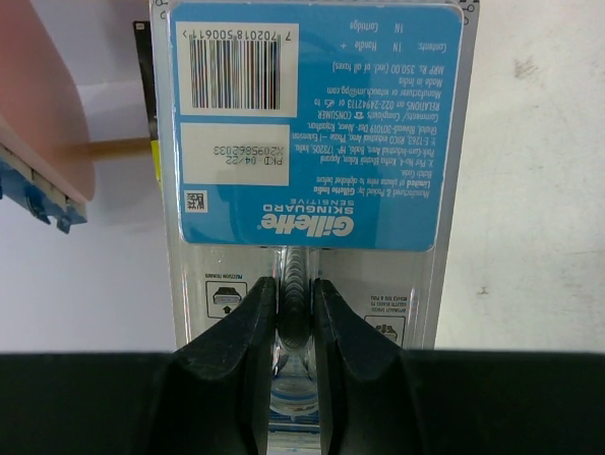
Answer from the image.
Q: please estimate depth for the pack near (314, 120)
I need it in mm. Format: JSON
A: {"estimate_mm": 117}
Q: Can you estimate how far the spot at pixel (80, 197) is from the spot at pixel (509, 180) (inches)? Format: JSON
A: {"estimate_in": 19.4}
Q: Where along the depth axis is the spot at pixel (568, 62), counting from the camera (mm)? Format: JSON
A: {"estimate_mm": 236}
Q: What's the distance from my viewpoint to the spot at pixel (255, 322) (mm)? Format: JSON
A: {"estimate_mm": 97}
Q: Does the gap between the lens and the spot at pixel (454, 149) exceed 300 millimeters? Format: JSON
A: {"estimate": false}
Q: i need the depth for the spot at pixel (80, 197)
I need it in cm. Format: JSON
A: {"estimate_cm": 51.4}
